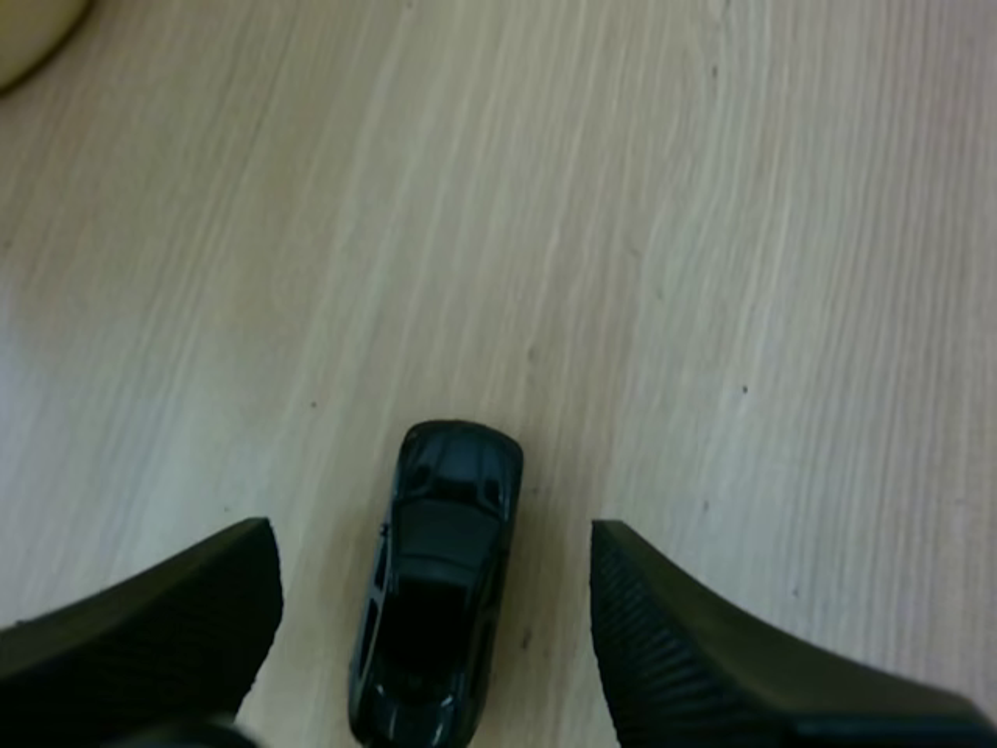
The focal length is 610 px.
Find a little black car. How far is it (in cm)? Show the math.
Pixel: (441, 602)
Edge pixels: (371, 576), (500, 598)
Size in pixels = √((500 - 371)² + (598 - 576)²) = 131 px
Actual size ≈ 2.6 cm
Distance from the camera = focal length × actual size / size in pixels = 610 × 2.6 / 131 = 12.1 cm
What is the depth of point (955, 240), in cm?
15.6
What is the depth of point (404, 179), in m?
0.157
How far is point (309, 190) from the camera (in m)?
0.156
